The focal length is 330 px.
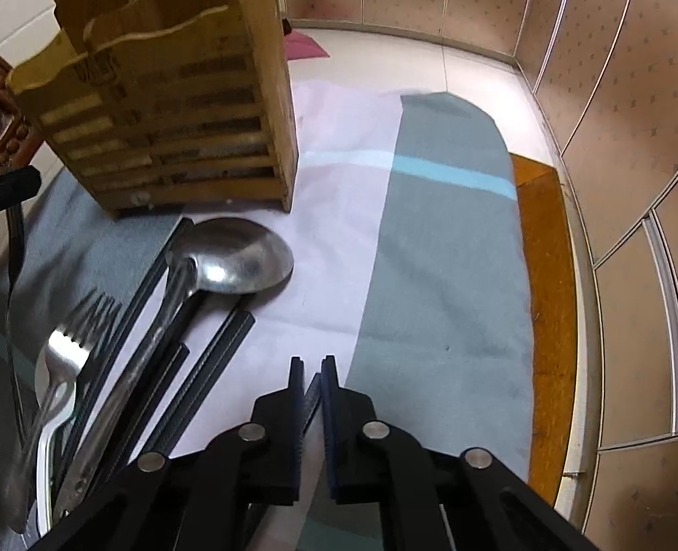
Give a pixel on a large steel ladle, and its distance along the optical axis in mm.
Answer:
(232, 257), 159 mm

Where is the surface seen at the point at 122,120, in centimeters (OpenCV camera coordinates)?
(-10.7, -8.0, 12.8)

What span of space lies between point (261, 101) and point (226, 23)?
0.138ft

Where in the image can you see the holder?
(168, 112)

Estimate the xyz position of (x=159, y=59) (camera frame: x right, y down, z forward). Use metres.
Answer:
(-0.072, -0.090, 0.101)

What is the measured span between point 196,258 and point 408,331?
4.27 inches

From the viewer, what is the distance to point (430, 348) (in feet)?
0.499

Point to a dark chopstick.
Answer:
(313, 397)

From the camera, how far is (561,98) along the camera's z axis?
0.810 meters

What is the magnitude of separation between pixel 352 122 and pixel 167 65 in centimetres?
15.9

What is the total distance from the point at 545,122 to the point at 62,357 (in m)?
1.383

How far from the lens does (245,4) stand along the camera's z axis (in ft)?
0.285

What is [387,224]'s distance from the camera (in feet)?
0.609

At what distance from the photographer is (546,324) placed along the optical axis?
6.46 inches

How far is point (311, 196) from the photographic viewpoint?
202 millimetres

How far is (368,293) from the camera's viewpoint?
0.550 feet

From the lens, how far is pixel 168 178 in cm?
17.3

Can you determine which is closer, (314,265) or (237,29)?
(237,29)

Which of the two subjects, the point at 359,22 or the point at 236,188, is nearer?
the point at 236,188

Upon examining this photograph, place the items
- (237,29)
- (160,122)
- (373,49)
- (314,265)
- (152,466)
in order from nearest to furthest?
(152,466) < (237,29) < (160,122) < (314,265) < (373,49)
